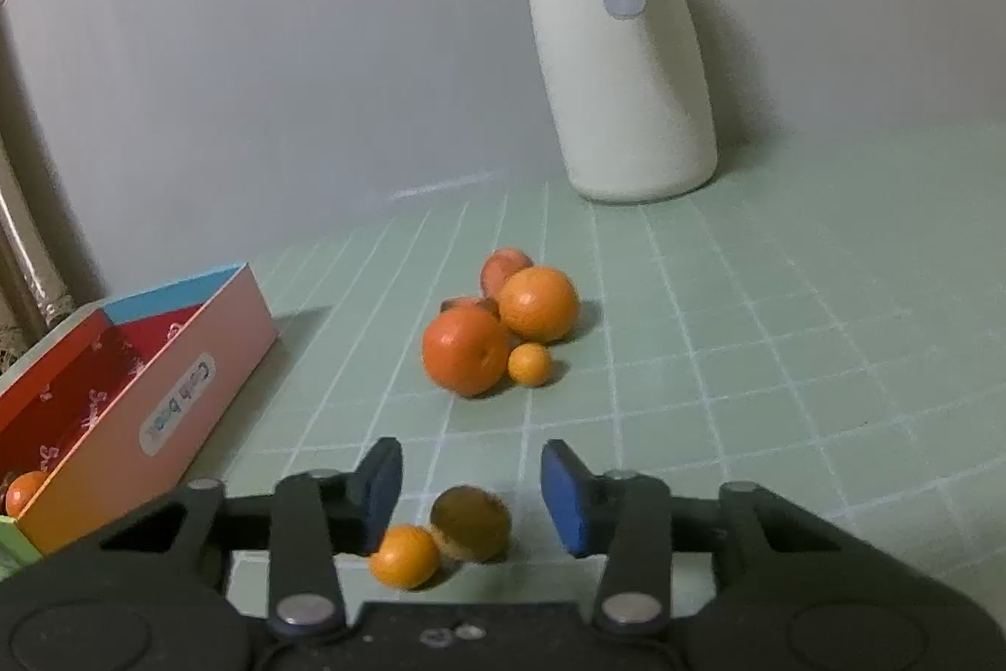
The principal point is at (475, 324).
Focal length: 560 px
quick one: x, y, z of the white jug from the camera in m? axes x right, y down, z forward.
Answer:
(0.103, -0.179, 0.344)
